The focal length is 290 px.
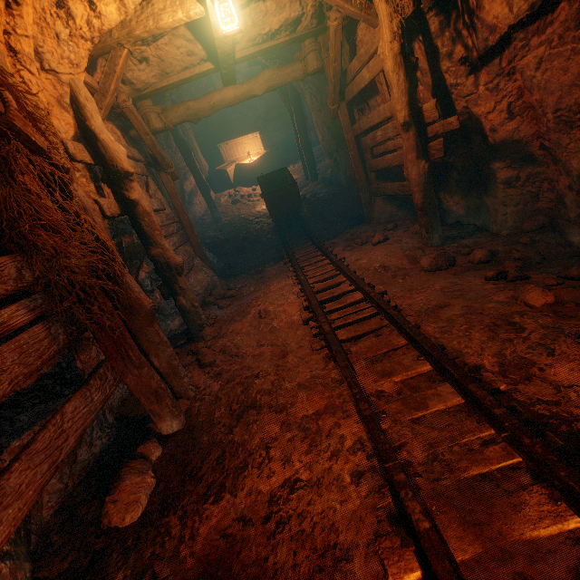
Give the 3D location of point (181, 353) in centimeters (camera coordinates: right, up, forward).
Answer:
(-168, -99, 451)

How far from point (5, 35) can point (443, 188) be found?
602cm

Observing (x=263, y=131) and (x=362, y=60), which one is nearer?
(x=362, y=60)

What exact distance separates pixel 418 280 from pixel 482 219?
2047 millimetres

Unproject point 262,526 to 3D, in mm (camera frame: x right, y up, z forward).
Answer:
(-161, -1379, 1688)

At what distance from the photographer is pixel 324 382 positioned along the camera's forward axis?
2516 millimetres

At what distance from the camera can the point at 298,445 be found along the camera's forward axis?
2023 millimetres

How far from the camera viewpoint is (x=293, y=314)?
4.27 metres

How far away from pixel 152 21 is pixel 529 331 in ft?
17.8

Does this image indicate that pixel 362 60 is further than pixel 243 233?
No

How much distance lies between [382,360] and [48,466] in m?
2.47

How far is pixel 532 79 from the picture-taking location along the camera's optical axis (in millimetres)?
3029

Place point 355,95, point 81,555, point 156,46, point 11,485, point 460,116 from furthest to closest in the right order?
1. point 355,95
2. point 156,46
3. point 460,116
4. point 81,555
5. point 11,485

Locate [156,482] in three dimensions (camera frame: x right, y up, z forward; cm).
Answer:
(-107, -154, 232)

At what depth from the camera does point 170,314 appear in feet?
18.2

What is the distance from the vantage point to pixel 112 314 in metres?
2.47

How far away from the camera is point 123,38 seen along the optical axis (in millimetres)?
3736

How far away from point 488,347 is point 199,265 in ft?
19.4

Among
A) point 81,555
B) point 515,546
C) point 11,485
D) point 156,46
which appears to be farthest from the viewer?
point 156,46

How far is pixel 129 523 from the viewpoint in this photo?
2020mm

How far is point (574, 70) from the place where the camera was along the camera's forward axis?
2.71 m

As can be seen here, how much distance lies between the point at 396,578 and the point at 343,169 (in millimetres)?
9813

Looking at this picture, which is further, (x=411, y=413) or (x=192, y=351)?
(x=192, y=351)
